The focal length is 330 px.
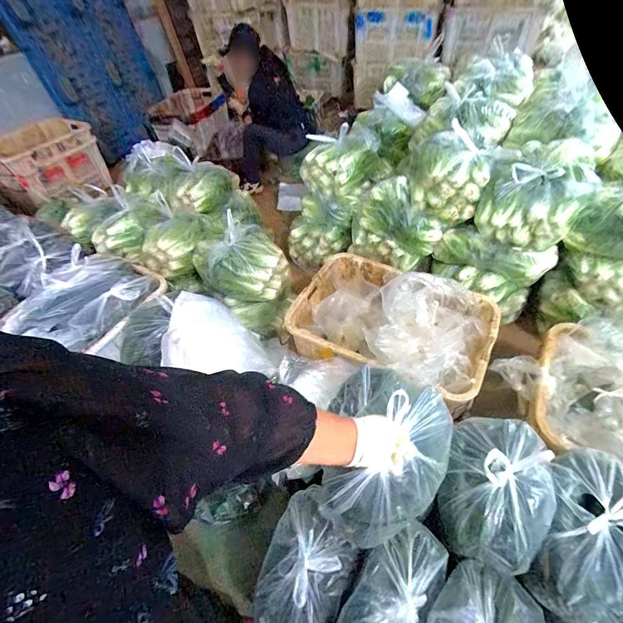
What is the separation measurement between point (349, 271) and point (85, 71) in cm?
202.2

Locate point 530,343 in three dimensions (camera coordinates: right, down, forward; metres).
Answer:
(0.991, 0.144, 1.479)

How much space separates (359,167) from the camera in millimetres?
1706

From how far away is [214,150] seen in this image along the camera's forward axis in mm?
2181

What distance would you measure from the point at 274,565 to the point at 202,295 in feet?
2.95

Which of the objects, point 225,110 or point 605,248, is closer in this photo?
point 605,248

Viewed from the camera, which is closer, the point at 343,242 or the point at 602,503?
the point at 602,503

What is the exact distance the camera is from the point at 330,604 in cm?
67.9

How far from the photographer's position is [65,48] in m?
1.80

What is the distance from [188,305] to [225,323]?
0.15 meters

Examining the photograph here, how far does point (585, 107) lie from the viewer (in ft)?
4.35

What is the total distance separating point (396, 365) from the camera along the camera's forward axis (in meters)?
0.98

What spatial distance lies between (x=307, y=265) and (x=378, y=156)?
695 millimetres

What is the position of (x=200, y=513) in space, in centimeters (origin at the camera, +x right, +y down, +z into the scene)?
(-34.8, 62.8, 100.3)

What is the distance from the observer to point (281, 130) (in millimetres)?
2502

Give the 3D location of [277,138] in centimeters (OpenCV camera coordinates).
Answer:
(-26.3, -132.3, 250.9)

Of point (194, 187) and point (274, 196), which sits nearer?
point (194, 187)

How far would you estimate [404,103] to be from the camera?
2.11 meters

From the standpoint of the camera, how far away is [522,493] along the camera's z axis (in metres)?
0.69

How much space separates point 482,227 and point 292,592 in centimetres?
136.9

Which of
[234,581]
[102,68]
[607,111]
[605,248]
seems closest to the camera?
[234,581]

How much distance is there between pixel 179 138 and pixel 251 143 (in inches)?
19.95

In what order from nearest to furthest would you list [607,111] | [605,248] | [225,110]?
[605,248] < [607,111] < [225,110]
